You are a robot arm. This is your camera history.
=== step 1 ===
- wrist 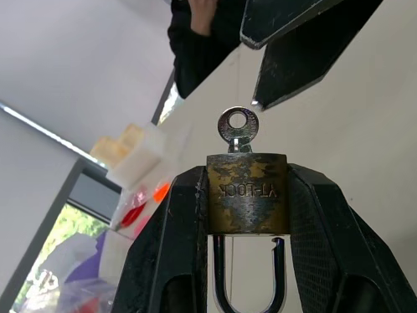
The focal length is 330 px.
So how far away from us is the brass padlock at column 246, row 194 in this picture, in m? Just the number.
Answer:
0.094
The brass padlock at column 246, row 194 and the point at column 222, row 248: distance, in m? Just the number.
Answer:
0.019
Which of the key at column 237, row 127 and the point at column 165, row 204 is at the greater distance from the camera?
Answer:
key at column 237, row 127
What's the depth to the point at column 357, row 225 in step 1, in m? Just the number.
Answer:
0.066
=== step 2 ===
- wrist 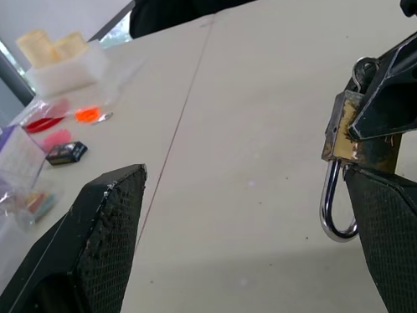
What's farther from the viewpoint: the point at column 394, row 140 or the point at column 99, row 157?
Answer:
point at column 99, row 157
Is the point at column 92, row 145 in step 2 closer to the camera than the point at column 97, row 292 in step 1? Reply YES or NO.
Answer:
NO
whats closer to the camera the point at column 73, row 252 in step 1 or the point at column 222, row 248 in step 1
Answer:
point at column 222, row 248 in step 1
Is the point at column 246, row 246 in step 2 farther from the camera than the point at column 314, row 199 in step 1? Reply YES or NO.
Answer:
YES
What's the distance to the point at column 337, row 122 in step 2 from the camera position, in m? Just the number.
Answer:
0.102
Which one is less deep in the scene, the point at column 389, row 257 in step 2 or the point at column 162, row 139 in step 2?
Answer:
point at column 389, row 257 in step 2
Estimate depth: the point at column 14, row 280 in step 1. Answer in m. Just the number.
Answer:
0.741
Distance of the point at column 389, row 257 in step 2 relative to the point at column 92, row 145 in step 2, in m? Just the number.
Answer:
0.427
